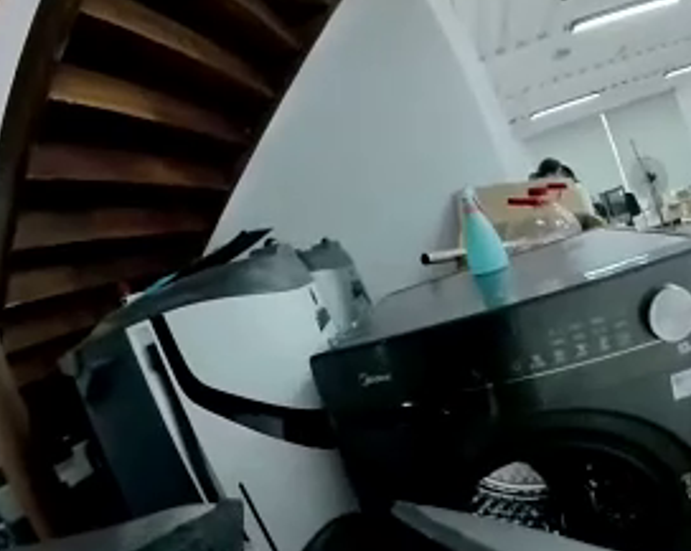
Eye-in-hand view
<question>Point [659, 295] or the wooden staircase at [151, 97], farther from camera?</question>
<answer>The wooden staircase at [151, 97].</answer>
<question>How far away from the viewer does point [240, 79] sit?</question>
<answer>About 163.6 centimeters.</answer>
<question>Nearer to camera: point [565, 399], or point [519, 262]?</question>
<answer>Point [565, 399].</answer>
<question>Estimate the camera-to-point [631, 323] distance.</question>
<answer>About 41.2 centimeters.</answer>
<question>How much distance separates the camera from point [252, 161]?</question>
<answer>About 204.4 centimeters.</answer>
